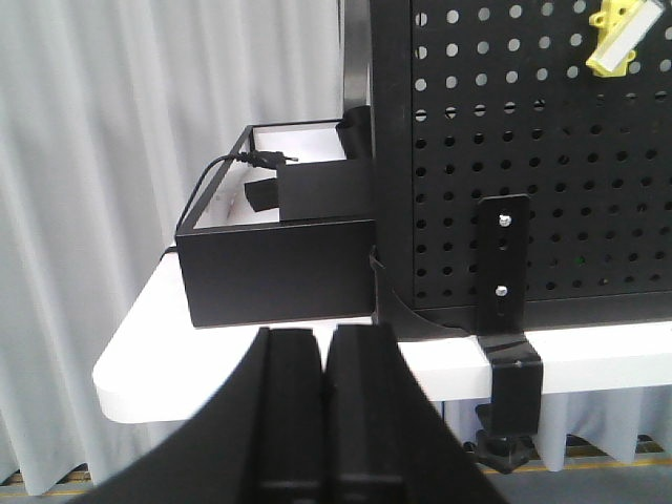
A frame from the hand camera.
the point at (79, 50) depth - 38 inches.
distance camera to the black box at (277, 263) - 14 inches.
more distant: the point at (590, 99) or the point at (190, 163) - The point at (190, 163).
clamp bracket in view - True.
